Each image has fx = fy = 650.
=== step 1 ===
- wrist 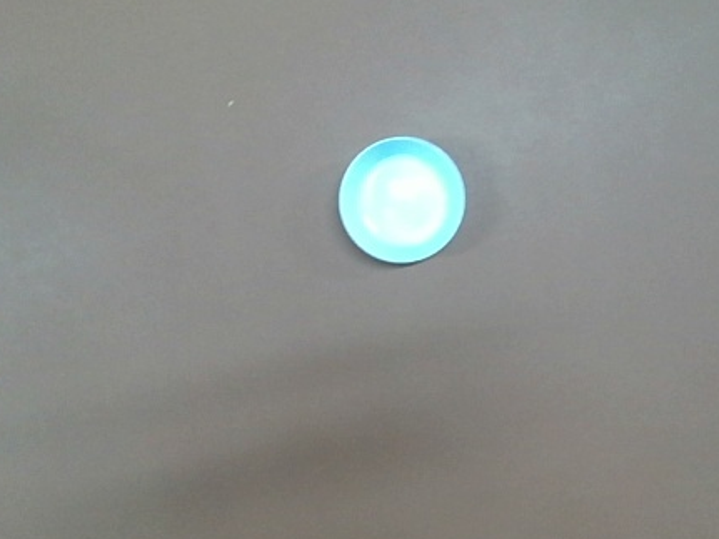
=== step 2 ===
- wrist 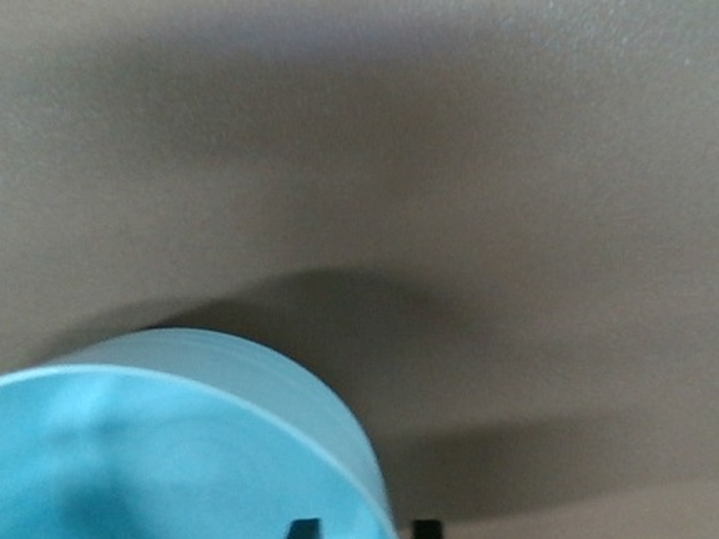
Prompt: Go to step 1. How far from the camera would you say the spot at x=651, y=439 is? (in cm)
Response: That's 66.4 cm.

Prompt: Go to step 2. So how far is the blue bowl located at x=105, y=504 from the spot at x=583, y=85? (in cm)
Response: 17.1 cm or so.

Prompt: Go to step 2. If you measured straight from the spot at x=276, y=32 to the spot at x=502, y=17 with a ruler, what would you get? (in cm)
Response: Somewhere around 4.9 cm.

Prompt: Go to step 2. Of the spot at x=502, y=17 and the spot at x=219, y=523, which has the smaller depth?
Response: Pretty sure it's the spot at x=502, y=17.

